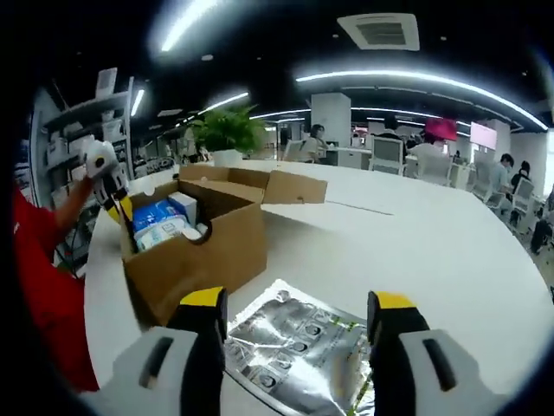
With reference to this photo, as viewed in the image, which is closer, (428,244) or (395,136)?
(428,244)

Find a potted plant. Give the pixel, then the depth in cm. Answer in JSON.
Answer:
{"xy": [227, 130], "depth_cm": 70.7}

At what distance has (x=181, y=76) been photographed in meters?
2.473

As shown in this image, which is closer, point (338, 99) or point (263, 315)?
point (263, 315)

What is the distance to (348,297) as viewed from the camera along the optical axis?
0.597 ft

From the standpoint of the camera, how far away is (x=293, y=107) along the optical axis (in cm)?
471.7

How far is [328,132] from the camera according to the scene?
4.831m

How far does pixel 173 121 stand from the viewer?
14.206 feet

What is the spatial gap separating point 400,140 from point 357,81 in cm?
250.7

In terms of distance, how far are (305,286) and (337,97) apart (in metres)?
5.440

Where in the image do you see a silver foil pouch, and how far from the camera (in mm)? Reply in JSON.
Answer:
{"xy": [299, 346], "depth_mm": 130}

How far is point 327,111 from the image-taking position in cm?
462.0

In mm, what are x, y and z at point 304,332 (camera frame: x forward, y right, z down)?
(144, 12, 114)

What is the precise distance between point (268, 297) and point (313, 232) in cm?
16.5

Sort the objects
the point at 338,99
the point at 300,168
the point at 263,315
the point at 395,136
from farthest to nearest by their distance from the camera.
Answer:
the point at 338,99 → the point at 395,136 → the point at 300,168 → the point at 263,315

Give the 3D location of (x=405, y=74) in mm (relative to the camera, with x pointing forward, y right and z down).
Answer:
(2155, 2116, -2544)

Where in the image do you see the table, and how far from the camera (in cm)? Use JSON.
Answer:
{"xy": [416, 251], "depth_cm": 24.7}

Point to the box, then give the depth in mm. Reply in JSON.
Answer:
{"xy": [208, 260], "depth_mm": 163}

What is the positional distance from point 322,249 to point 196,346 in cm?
24.3

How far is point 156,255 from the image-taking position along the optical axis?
11.7cm

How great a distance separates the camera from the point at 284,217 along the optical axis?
0.390 metres
